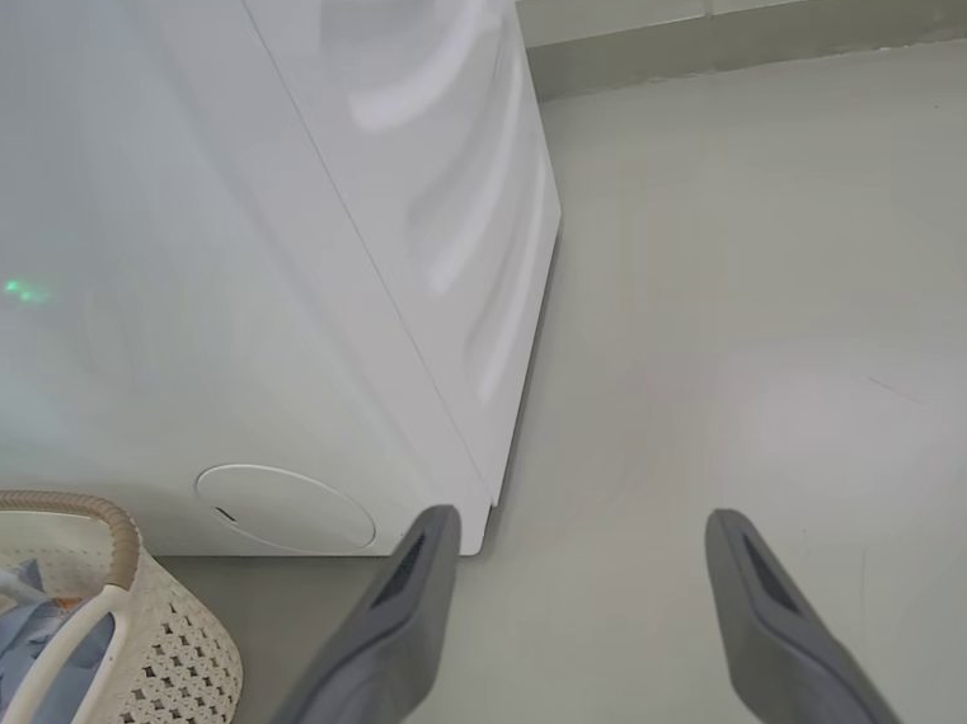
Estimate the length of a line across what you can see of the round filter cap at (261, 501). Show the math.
Actual span ≈ 8.9 cm
Edges: (198, 480), (372, 539)
Span in pixels = √((372 - 198)² + (539 - 480)²) = 184 px
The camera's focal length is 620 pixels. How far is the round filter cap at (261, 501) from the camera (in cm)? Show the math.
Distance = focal length × actual span / span in pixels = 620 × 8.9 / 184 = 30.0 cm
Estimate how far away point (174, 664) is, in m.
0.28
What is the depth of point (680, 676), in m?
0.29
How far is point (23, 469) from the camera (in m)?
0.30
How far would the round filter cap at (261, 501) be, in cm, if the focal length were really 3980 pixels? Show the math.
Distance = focal length × actual span / span in pixels = 3980 × 8.9 / 184 = 192.5 cm
